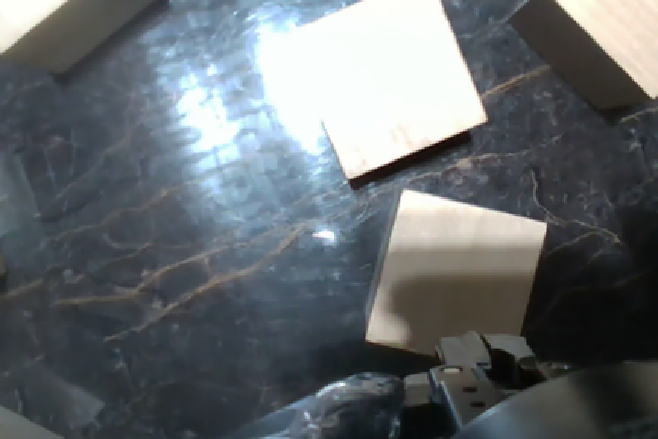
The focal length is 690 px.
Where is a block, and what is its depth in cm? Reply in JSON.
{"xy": [459, 260], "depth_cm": 26.3}
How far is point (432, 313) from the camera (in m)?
0.263
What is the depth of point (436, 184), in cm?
31.9
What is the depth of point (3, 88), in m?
0.311
